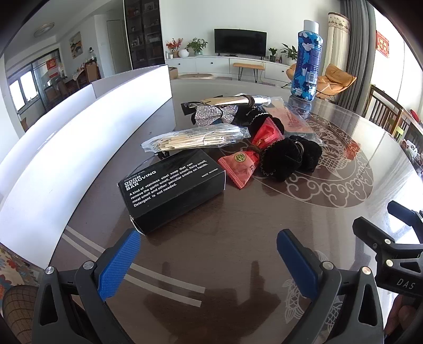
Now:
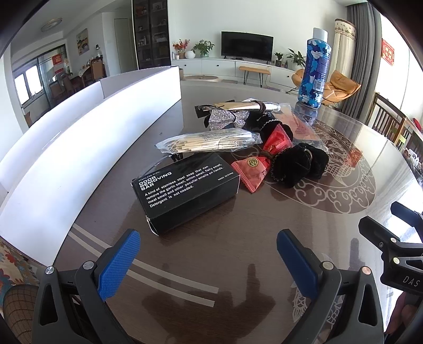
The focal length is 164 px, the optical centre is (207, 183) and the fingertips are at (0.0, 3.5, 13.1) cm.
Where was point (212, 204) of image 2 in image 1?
[198, 202]
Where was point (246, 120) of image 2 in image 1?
[235, 115]
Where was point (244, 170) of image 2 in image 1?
[231, 166]
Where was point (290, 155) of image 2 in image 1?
[280, 148]
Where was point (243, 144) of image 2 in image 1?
[231, 139]
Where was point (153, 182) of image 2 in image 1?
[138, 181]
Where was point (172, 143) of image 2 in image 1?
[156, 142]
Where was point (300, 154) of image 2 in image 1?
[290, 147]
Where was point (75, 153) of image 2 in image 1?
[64, 156]
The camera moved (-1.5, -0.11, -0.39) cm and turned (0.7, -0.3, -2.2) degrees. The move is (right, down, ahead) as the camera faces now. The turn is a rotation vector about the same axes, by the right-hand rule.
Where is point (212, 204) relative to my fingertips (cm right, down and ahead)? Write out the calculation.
In image 1: (198, 202)
Lens distortion: small
Corrected for the turn = (198, 202) rotated by (-0.7, 0.3, 2.2) degrees = (198, 204)
Disparity in x = 198 - 212 = -14 px
Pixels from centre = 198 - 207 = -9 px
Depth = (focal length × move right - pixels from centre × move ahead) / disparity = (164 × (-1.5) - (-9) × (-0.39)) / (-14) = (-246 - 3.51) / (-14) = -249.51 / (-14) = 17.8 cm
Right of the camera = (x - centre x) × depth / focal length = (212 - 207) × 17.8 / 164 = 0.5 cm
Down from the camera = (y - centre y) × depth / focal length = (204 - 183) × 17.8 / 164 = 2.3 cm
From the fingertips = (right, down, depth) - fingertips = (0.5, 2.3, 17.8) - (0.0, 3.5, 13.1) = (0.5, -1.2, 4.7) cm
Between the fingers? no
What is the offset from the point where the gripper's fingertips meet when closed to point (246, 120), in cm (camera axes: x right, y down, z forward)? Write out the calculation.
In image 1: (235, 115)
Lens distortion: small
Corrected for the turn = (235, 115) rotated by (-0.7, 0.3, 2.2) degrees = (238, 118)
Disparity in x = 238 - 246 = -8 px, too small to triangulate
Depth by eye ≈ 27.2 cm
Right of the camera ≈ 7.0 cm
Down from the camera ≈ -11.3 cm
From the fingertips = (right, down, depth) - fingertips = (7.0, -11.3, 27.2) - (0.0, 3.5, 13.1) = (7.0, -14.8, 14.1) cm
Between the fingers? no
